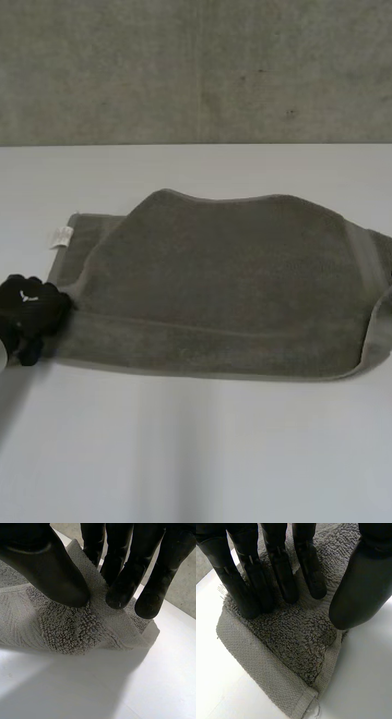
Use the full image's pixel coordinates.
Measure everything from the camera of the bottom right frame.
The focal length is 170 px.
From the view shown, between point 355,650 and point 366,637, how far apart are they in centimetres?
2.8

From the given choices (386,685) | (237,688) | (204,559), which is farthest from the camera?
(204,559)

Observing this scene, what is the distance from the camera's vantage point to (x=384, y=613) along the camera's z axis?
0.259 meters

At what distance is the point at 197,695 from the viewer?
11.67 inches

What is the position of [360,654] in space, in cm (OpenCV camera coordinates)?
(9.7, 4.8, 23.7)

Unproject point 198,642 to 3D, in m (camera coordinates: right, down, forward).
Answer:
(-0.216, 0.049, 0.381)

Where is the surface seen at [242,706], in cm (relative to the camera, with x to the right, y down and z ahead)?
(-7.9, 13.1, 25.5)

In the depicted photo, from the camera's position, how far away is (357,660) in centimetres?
23.3

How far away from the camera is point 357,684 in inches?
8.47

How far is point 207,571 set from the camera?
0.578 m

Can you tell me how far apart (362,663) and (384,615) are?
8.9 centimetres

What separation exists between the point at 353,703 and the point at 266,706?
0.122m

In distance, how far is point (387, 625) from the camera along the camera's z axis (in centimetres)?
24.7

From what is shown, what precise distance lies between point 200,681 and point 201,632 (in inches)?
5.08

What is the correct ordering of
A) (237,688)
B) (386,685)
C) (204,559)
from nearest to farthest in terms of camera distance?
1. (386,685)
2. (237,688)
3. (204,559)

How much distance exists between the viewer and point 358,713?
19.6 cm

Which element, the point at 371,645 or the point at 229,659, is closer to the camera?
the point at 371,645

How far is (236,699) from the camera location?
0.265 metres

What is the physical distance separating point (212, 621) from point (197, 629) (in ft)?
0.156

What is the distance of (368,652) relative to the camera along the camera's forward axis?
0.235m

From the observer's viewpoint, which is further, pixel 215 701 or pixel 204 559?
pixel 204 559

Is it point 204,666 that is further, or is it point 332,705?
point 204,666

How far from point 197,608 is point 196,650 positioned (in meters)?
0.150
